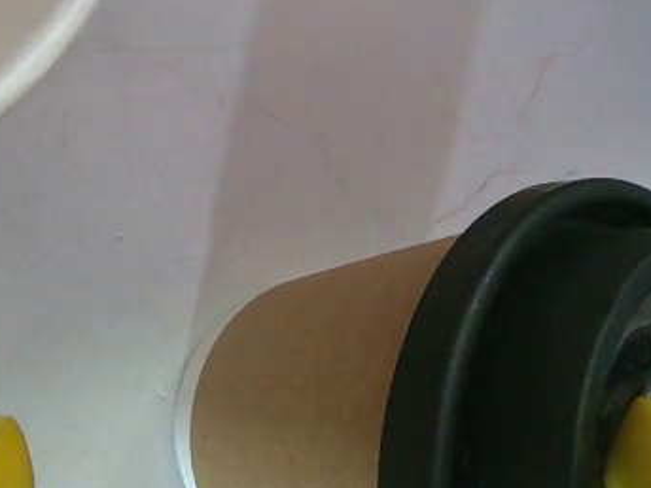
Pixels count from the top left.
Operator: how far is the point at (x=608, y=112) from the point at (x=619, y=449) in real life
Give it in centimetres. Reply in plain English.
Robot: About 18.1 cm apart.
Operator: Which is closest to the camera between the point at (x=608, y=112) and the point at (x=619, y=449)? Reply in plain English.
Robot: The nearer one is the point at (x=619, y=449).
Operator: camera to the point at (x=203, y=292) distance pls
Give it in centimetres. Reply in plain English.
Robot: It's roughly 15.8 cm from the lens.
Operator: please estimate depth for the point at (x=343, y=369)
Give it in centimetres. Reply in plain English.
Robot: Looks like 10.9 cm.
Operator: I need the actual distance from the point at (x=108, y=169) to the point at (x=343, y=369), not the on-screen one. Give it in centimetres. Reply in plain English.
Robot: I get 6.7 cm.
